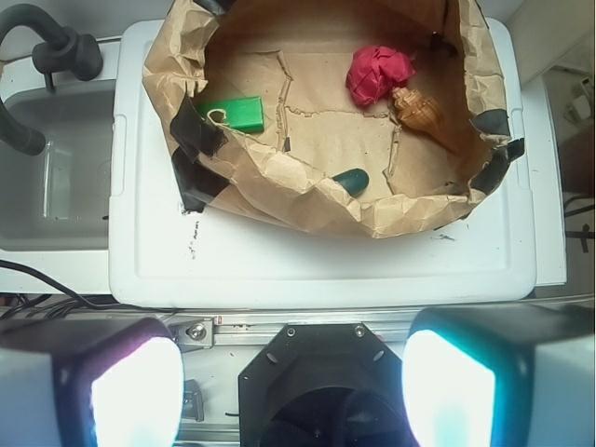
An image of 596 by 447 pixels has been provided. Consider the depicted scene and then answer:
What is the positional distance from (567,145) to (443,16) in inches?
8.09

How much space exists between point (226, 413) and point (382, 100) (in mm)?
341

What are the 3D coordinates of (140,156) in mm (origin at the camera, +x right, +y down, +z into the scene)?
(-143, -71, 303)

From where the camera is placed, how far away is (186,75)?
0.689 ft

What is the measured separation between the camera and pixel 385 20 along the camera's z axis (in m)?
0.29

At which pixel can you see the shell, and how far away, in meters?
(419,110), 0.272 meters

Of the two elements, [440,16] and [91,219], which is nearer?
[440,16]

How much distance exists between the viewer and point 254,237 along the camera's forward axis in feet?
0.97

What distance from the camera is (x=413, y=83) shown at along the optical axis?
0.30 metres

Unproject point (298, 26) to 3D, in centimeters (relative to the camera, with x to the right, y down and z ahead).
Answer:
(1.5, -20.2, 29.8)

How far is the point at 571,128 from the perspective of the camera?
30.1 centimetres

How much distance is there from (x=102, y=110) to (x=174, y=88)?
0.17 metres

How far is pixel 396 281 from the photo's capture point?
0.949 ft

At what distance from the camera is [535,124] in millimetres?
301

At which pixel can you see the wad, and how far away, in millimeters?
[376, 73], 262 millimeters

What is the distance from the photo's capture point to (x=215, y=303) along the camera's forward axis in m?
0.29

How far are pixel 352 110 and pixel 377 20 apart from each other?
3.60 inches

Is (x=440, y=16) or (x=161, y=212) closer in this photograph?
(x=440, y=16)
